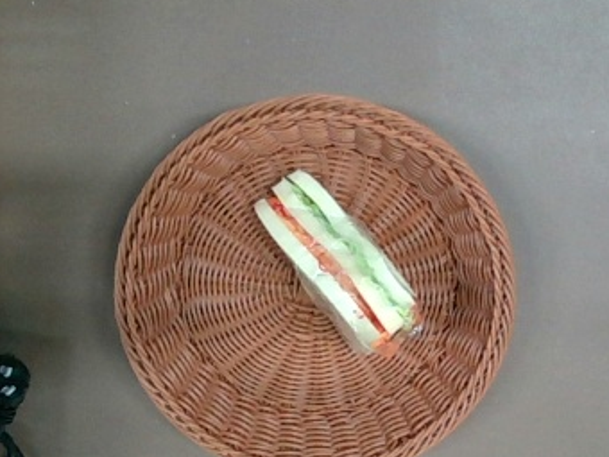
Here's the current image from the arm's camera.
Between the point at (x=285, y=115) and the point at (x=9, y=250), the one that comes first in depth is the point at (x=285, y=115).
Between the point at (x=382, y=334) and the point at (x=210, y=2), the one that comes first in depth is the point at (x=382, y=334).
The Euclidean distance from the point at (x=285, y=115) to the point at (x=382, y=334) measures 16.3 centimetres.
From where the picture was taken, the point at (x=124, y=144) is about 54.9 centimetres away.
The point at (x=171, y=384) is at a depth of 53.5 centimetres.
